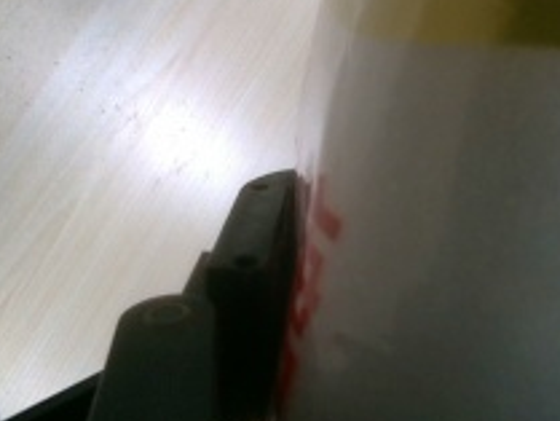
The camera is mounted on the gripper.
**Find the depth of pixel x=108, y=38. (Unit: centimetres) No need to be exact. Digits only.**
26

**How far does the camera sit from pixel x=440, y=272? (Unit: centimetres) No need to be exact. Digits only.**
6

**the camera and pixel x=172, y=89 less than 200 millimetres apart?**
No

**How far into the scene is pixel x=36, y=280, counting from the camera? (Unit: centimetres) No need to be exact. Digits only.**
30

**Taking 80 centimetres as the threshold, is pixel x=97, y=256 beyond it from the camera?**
No

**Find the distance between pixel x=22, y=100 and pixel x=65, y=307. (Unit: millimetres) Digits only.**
133

